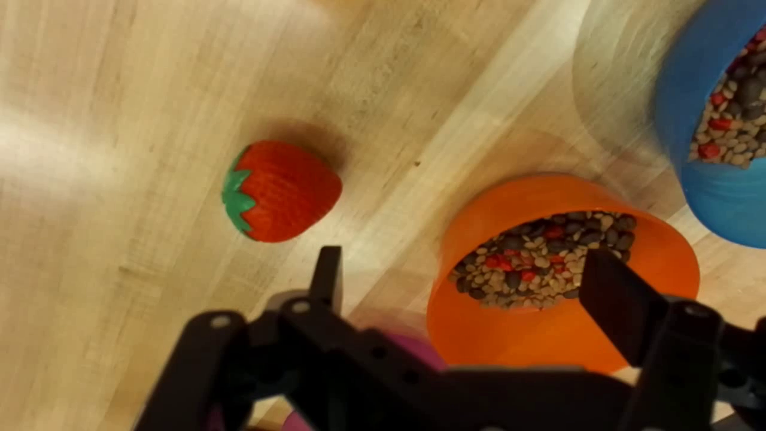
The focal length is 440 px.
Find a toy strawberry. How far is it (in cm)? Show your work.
Location: (287, 191)
Endpoints: (239, 230), (312, 152)
Size in pixels = √((312 − 239)² + (230 − 152)²) = 107 px
Actual size ≈ 4.5 cm
Depth = focal length × actual size ÷ size in pixels = 440 × 4.5 ÷ 107 = 18.5 cm
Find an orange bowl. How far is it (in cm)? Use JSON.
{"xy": [508, 335], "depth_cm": 26.0}
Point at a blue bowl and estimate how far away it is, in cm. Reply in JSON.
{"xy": [724, 200], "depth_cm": 19.3}
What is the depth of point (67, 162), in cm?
21.3
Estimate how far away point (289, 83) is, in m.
0.191
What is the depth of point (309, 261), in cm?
25.0
